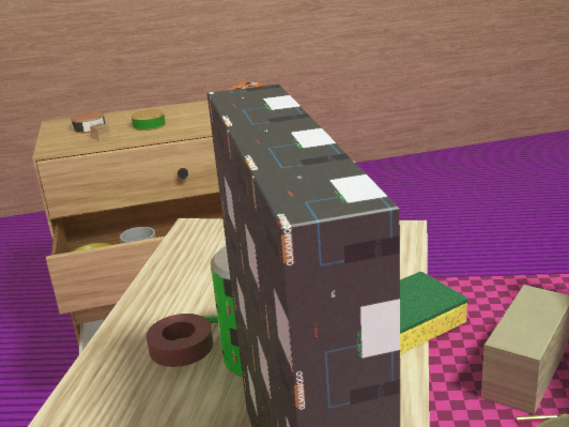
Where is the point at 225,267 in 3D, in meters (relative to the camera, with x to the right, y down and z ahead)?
(-0.051, 0.046, 0.599)

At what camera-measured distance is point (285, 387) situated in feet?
1.127

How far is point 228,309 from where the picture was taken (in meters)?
0.604

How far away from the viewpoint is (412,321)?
0.643m

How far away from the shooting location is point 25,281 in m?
2.776

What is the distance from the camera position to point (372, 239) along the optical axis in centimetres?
29.3

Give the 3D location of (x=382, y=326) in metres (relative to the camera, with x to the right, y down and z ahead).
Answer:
(0.044, 0.051, 0.312)

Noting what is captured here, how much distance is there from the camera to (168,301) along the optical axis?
768 millimetres

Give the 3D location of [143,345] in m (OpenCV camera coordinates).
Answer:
(-0.139, 0.130, 0.696)

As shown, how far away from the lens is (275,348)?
0.354 metres

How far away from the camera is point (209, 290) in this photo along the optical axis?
782 millimetres

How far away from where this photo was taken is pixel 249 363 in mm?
501
